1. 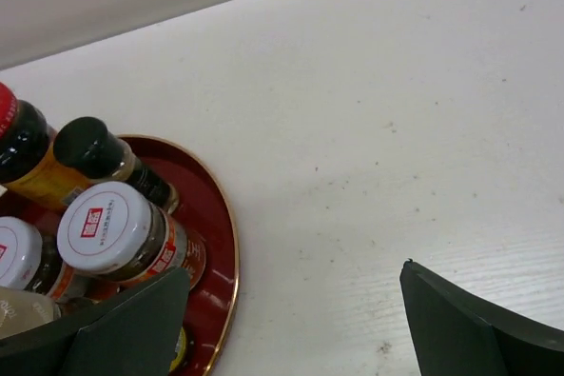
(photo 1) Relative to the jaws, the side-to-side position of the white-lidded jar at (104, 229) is 12.1 centimeters left.
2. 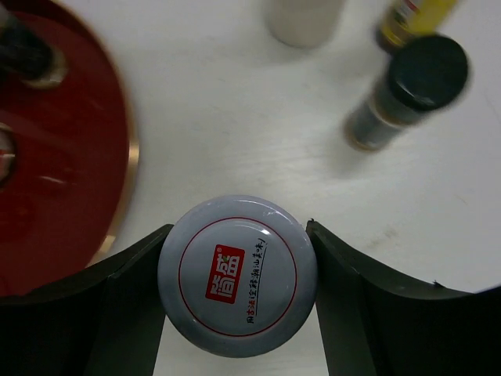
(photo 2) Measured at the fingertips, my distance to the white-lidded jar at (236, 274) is 4.9 centimeters.
